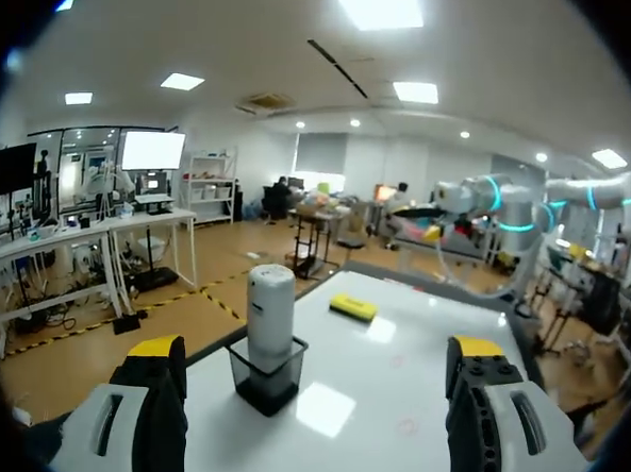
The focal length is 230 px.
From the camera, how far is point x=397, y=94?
Approx. 272.7 centimeters
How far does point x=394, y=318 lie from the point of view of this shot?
Approx. 50.5 centimeters
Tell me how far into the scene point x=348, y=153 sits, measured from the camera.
Approx. 492.6 centimeters
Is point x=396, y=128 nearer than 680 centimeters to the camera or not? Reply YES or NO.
YES
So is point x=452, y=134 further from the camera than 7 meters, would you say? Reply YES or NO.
NO
